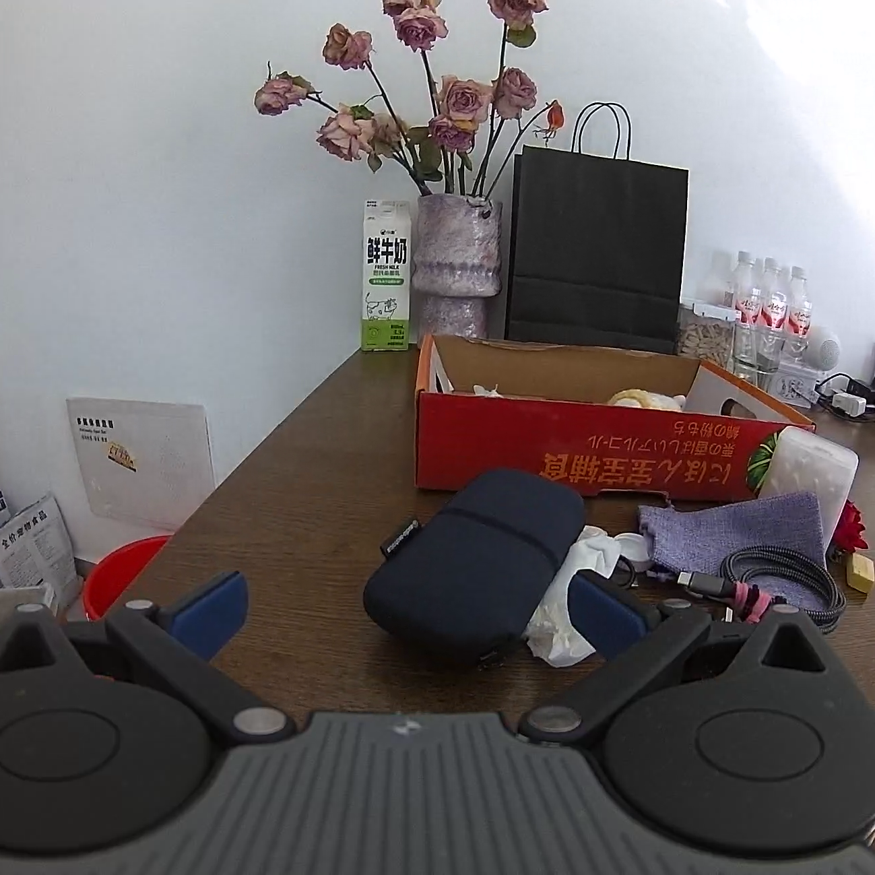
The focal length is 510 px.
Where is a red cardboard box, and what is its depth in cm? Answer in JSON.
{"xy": [553, 423], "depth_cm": 32.5}
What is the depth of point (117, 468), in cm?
107.8
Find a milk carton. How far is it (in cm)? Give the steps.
Pixel: (384, 296)
Edges: (364, 275), (410, 276)
Apparent span = √((410 − 364)² + (276 − 275)²) = 46 px
Physical span ≈ 7.0 cm
Distance = focal length × physical span ÷ apparent span = 510 × 7.0 ÷ 46 = 77.6 cm
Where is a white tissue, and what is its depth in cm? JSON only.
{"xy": [553, 639], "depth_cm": 20.3}
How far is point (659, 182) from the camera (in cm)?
58.9
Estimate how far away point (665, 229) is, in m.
0.611
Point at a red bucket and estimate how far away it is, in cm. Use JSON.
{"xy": [122, 566], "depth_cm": 96.5}
